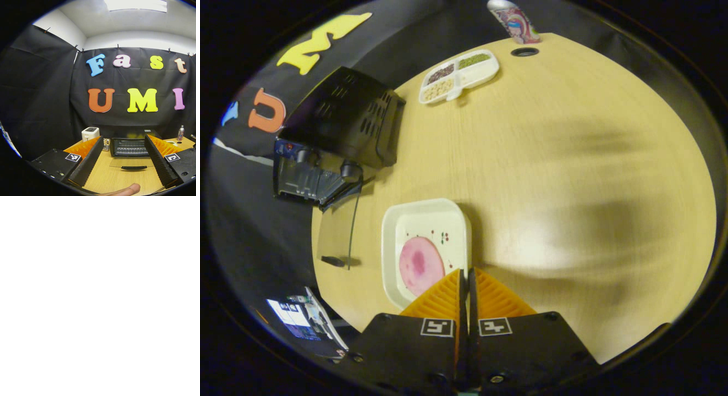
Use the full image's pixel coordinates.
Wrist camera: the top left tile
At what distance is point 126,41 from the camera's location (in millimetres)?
1157

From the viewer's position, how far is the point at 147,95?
2.645 feet

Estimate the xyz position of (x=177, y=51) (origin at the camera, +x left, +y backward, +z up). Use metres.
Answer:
(-1.227, -0.790, 0.957)

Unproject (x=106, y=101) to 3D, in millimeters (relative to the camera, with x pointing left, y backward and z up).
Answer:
(-84, -919, -44)

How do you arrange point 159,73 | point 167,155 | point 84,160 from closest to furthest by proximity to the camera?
point 167,155, point 84,160, point 159,73

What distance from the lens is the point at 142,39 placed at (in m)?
1.07

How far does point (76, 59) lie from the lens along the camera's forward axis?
1.09m

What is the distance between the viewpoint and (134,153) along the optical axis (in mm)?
436

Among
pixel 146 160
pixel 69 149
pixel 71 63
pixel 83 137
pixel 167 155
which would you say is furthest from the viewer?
pixel 71 63

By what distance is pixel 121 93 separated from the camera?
0.89m

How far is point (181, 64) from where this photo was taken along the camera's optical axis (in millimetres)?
684

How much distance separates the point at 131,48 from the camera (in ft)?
3.17

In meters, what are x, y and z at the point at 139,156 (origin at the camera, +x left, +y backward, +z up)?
(-0.229, -0.395, -0.433)

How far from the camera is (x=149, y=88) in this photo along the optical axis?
81.5cm

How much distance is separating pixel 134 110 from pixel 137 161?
22.74 inches

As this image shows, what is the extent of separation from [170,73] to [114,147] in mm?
1089

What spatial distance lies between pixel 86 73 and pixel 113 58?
1.323 ft

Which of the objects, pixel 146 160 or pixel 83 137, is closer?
pixel 146 160

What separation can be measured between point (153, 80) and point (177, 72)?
393 mm

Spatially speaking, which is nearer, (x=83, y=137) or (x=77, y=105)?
(x=83, y=137)

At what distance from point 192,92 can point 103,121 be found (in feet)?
3.74

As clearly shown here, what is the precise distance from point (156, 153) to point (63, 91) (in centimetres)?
100.2

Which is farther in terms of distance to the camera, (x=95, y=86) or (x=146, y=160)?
(x=95, y=86)
